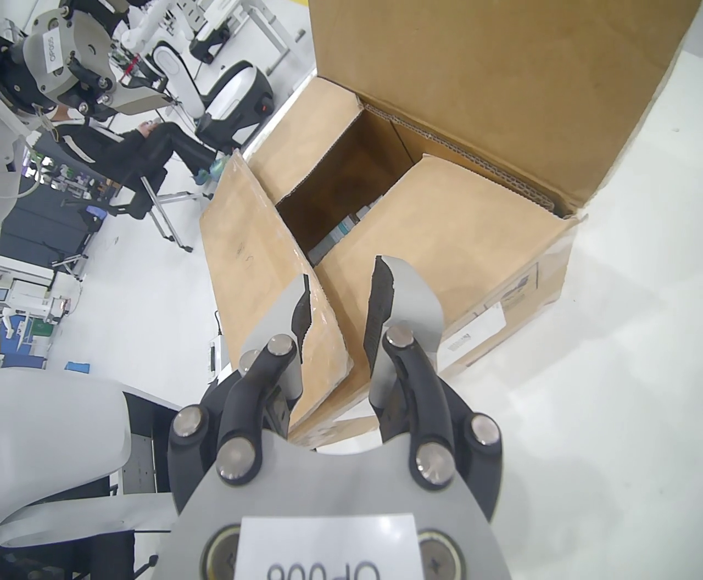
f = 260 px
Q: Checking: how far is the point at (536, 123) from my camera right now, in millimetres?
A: 110 mm
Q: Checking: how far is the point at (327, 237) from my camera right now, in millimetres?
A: 371 mm
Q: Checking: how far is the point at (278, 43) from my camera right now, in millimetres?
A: 2033 mm
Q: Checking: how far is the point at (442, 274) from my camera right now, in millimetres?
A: 144 mm
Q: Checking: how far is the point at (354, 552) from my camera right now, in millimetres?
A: 42 mm
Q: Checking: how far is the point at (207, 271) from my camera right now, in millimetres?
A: 1924 mm
